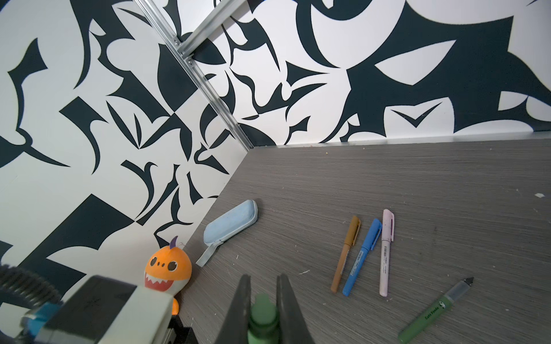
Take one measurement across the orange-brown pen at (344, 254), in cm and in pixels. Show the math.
Physical span ≈ 13.4 cm
Endpoints: (332, 291), (357, 218)
Apparent span = √((357 − 332)² + (291 − 218)²) = 77 px
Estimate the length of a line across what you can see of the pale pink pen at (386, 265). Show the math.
Physical span ≈ 13.5 cm
Endpoints: (385, 296), (388, 210)
Apparent span = √((388 − 385)² + (296 − 210)²) = 86 px
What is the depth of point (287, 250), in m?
0.43
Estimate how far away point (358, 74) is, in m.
0.42
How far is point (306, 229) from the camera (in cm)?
43.8
